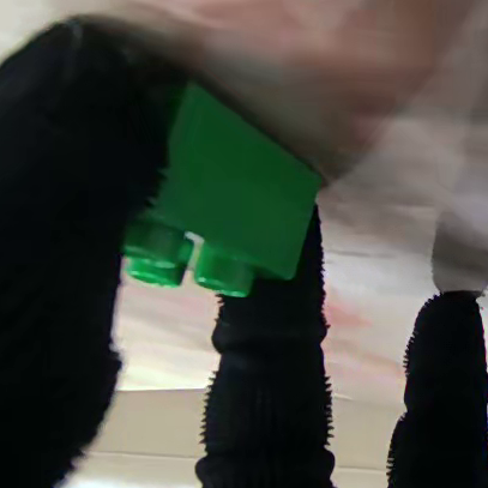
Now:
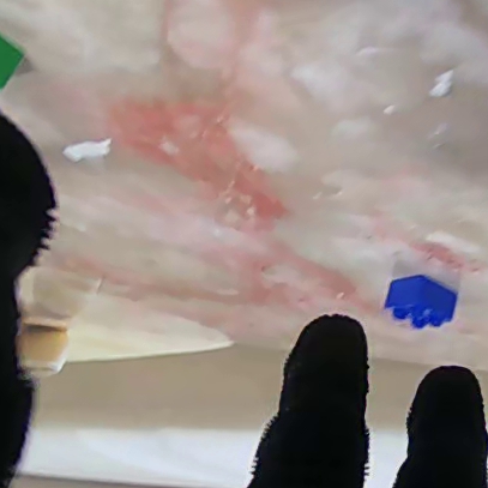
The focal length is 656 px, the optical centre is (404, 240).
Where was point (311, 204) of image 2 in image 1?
hidden
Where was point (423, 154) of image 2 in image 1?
out of view
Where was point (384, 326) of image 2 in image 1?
hidden
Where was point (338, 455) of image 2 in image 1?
on the gripper
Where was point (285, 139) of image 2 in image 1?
[420, 266]
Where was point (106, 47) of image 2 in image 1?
hidden
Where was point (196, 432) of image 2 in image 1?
out of view
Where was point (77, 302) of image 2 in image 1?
hidden
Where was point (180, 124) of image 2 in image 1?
hidden
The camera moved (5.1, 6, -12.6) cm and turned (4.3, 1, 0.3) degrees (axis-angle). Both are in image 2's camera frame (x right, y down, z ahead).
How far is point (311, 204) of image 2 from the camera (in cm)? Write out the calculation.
Match in image 1: hidden, so can't triangulate
Depth by eye ≈ 33.2 cm
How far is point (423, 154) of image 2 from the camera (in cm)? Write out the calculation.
Match in image 1: out of view, so can't triangulate
Depth by eye ≈ 26.7 cm
